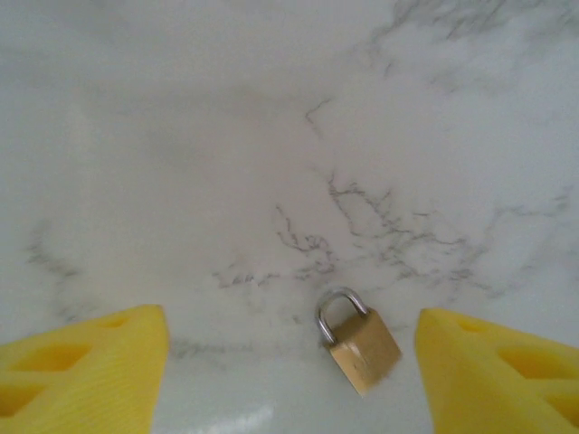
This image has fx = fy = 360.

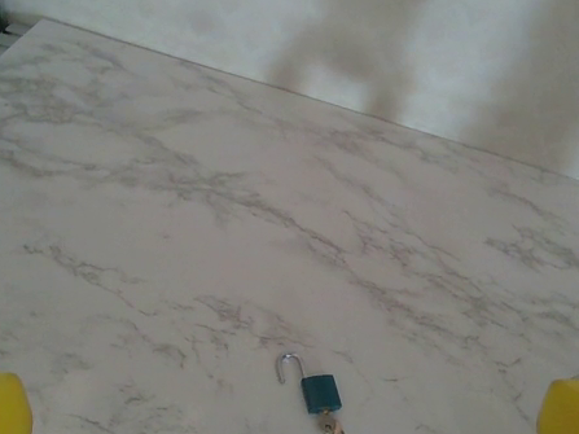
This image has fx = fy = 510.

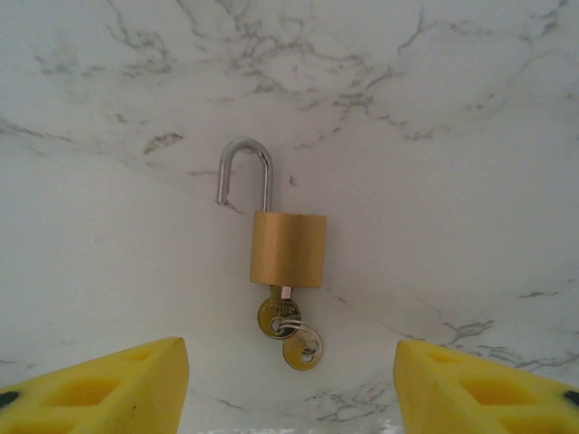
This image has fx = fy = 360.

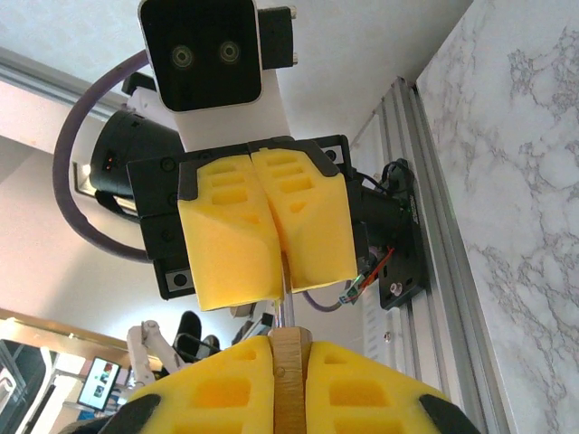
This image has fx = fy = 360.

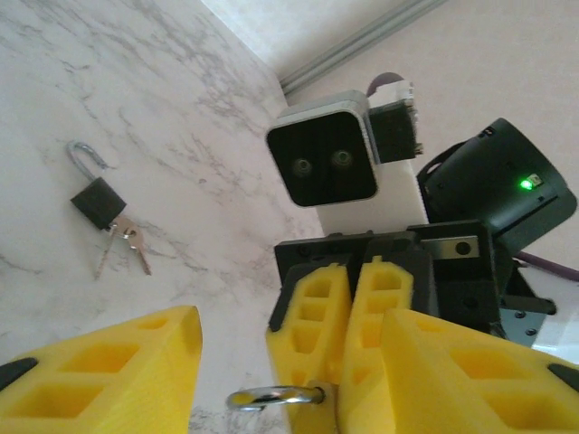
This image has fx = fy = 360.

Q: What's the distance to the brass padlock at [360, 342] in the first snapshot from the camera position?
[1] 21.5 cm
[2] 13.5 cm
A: 2
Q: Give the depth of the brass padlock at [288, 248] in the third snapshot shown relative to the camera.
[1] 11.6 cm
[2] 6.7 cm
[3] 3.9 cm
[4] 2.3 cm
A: 1
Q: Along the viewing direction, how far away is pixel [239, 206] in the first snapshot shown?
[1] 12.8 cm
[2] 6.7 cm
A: 1
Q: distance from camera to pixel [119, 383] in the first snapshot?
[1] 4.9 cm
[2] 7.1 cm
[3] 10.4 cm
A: 2
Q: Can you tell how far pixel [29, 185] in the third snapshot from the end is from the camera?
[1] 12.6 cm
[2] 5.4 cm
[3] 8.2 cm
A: 1
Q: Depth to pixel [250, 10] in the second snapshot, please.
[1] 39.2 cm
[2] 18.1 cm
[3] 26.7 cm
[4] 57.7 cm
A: 4
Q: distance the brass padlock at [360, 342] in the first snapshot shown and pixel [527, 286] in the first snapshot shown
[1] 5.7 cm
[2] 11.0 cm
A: 2
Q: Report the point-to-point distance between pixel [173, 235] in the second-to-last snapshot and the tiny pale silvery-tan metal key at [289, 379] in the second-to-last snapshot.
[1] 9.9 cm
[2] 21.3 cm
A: 1
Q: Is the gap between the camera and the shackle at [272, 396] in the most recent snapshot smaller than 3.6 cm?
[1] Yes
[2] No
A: 2
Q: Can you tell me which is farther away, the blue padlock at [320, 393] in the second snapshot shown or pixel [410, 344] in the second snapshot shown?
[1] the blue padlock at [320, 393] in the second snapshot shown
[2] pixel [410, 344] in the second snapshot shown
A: 2
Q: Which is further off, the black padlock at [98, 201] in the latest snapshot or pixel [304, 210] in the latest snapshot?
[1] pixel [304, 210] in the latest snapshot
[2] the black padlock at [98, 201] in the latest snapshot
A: 1
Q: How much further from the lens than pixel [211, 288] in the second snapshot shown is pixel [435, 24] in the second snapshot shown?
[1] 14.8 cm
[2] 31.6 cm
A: 1
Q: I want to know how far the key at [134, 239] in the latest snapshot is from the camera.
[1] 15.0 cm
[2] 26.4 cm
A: 2
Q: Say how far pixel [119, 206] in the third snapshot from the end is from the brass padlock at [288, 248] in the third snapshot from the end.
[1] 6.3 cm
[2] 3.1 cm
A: 1
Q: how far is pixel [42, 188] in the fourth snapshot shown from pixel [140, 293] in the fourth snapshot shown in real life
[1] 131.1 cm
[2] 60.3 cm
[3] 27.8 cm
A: 1
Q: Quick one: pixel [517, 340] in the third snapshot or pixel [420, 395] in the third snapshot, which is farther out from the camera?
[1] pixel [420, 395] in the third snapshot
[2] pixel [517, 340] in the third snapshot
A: 2
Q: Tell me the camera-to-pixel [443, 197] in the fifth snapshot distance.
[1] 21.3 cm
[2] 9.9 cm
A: 1
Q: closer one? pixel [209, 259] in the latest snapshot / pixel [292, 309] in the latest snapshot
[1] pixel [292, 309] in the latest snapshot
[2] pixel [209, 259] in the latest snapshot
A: 1
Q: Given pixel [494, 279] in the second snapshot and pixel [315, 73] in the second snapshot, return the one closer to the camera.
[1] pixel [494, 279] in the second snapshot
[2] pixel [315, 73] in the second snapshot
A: 1
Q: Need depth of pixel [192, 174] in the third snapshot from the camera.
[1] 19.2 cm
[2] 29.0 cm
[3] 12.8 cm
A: 3
